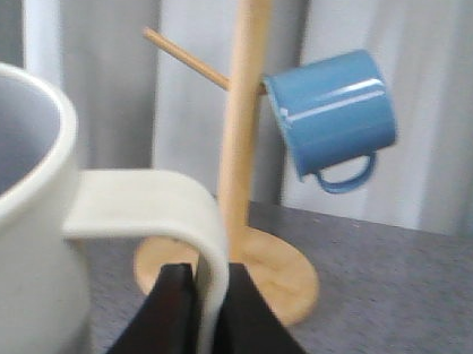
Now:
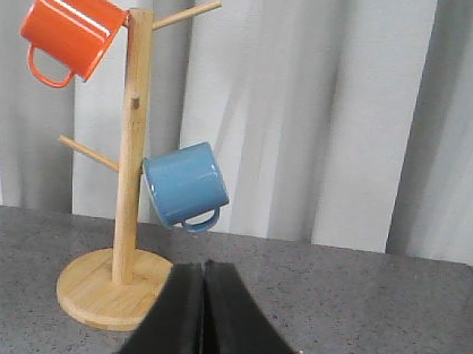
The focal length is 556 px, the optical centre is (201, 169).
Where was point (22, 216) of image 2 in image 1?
hidden
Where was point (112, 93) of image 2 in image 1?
[214, 15]
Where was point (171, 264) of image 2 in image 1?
[292, 247]
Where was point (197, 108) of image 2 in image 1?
[330, 36]
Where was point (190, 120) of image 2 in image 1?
[318, 56]
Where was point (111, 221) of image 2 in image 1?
hidden
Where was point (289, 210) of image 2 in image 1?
[450, 192]
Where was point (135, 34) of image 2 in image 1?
out of view
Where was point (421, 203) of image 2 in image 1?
out of view
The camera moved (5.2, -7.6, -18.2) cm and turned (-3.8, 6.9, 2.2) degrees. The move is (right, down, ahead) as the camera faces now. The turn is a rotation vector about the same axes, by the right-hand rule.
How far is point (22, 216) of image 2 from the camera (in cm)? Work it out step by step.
In image 1: hidden, so can't triangulate
Estimated depth ~ 71.0 cm
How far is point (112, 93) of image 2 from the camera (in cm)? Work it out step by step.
In image 1: (214, 15)
Lens distortion: small
Corrected for the turn = (214, 15) rotated by (3.8, -6.9, -2.2) degrees = (140, -26)
Parallax in y = -26 - 93 = -119 px
Pixels from centre = -26 - 169 = -195 px
Depth = (focal length * move down - pixels from centre * move ahead) / parallax = (556 * (-7.6) - (-195) * (-18.2)) / (-119) = (-4225.6 - 3549) / (-119) = -7774.6 / (-119) = 65.3 cm
